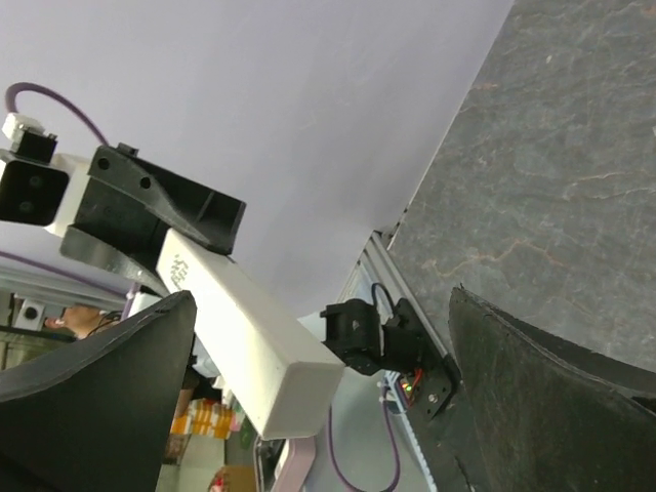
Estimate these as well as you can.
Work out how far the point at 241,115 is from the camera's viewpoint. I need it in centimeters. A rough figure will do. Close to 74 cm.
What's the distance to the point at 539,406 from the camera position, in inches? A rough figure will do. That's 3 in.
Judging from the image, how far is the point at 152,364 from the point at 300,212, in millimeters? Somewhere around 746 mm.
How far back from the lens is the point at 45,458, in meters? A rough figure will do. Roughly 0.07 m from the viewpoint.
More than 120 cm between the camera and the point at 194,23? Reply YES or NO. NO
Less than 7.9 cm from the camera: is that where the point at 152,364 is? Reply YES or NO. NO
